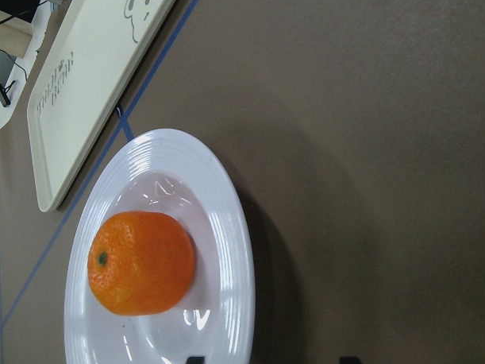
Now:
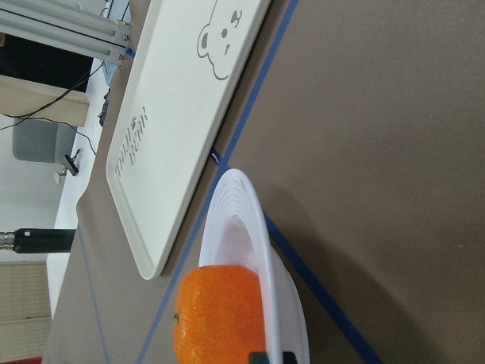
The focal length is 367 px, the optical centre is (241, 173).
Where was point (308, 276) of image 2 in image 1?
hidden
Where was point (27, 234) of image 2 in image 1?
out of view
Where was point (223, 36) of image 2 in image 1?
[146, 4]
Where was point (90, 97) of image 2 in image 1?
[35, 29]
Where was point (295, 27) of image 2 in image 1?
[197, 12]
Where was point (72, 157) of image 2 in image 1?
[6, 87]
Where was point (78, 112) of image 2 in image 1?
[19, 42]
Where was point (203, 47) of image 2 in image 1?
[129, 8]
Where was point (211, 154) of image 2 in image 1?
[116, 108]
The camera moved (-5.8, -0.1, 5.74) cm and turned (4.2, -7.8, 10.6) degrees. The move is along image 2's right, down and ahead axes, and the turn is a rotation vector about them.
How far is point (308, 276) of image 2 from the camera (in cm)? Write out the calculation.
Same point in image 1: hidden, so can't triangulate
Estimated depth ≈ 24.4 cm
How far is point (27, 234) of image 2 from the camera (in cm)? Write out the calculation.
Same point in image 1: out of view, so can't triangulate
Estimated depth ≈ 102.7 cm
